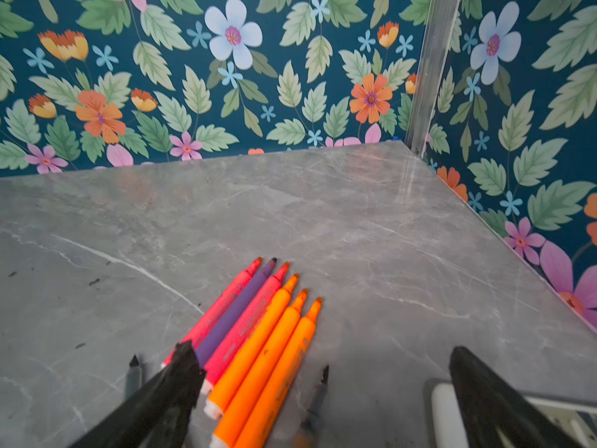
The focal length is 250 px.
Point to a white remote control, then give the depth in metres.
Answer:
(444, 411), 0.171 metres

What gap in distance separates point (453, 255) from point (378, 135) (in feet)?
1.02

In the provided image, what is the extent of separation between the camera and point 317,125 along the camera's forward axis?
48.4 cm

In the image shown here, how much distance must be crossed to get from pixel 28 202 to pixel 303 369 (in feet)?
1.58

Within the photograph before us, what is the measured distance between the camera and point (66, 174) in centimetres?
48.0

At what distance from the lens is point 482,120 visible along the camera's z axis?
0.36 meters

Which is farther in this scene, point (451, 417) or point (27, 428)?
point (27, 428)

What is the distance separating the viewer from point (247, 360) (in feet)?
0.64

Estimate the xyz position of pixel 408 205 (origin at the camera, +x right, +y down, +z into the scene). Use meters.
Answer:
(0.157, -0.025, 0.346)

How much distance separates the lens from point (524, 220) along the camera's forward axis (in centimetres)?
30.4

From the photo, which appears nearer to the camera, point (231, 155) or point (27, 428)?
point (27, 428)

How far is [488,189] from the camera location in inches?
14.11

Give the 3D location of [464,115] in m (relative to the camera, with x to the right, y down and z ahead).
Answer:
(0.275, -0.167, 0.390)

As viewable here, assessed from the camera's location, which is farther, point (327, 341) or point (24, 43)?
point (24, 43)

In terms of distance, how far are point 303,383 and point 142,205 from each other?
1.090 ft

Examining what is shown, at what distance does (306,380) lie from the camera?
19.4cm

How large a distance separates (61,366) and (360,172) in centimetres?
40.6

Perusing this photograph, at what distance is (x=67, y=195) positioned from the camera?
1.388ft
